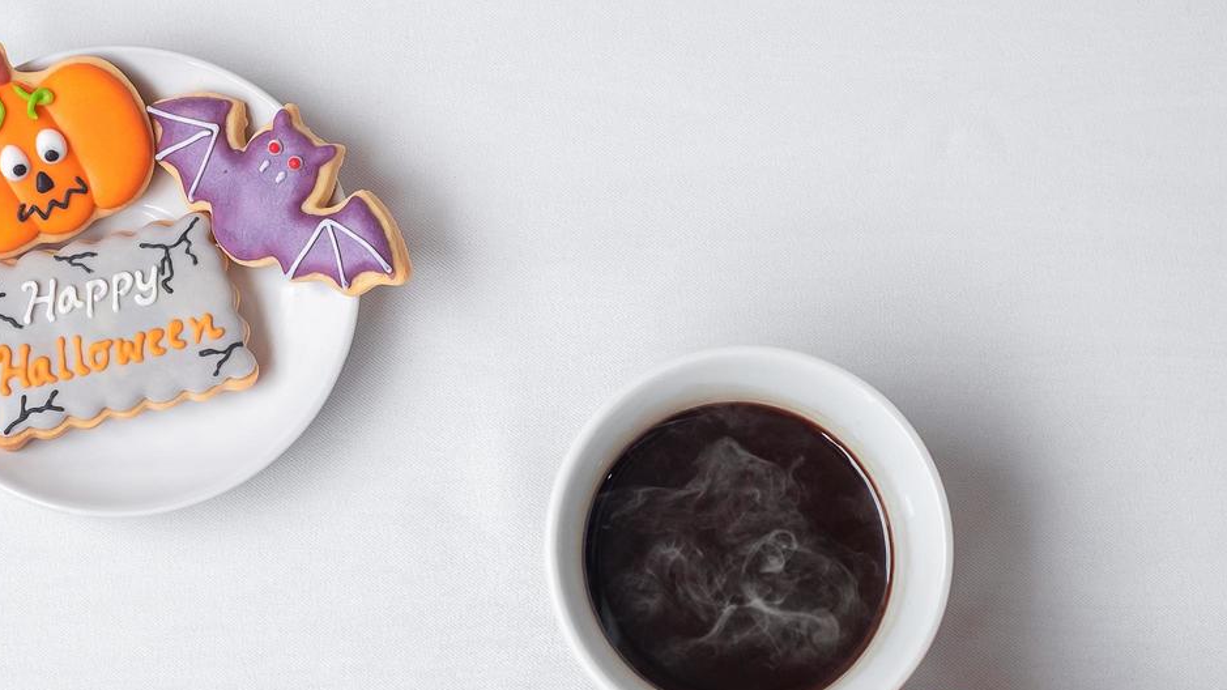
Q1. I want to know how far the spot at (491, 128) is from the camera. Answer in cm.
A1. ~56.9 cm

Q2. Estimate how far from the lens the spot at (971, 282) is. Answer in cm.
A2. ~56.9 cm

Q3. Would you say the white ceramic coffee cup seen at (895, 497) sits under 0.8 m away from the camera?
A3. yep

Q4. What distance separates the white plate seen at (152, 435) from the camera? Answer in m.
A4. ~0.548 m

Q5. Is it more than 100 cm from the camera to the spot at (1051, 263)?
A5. nope

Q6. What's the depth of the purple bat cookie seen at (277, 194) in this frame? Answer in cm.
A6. ~53.4 cm

